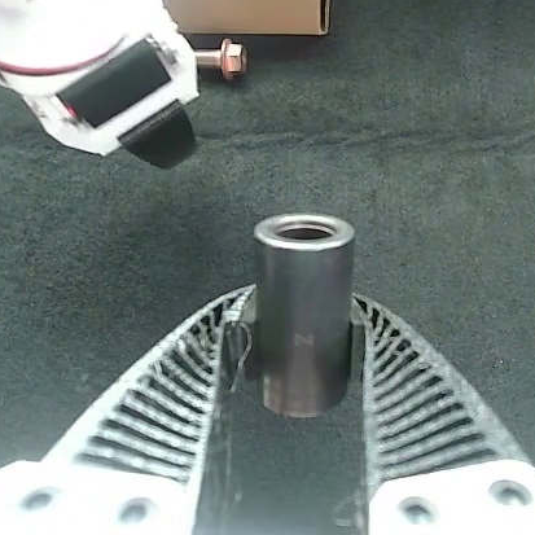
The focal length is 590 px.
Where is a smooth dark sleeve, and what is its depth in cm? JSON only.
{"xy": [303, 288], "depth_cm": 11.4}
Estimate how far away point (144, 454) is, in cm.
8.6
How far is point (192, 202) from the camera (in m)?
0.290
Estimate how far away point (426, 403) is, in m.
0.099
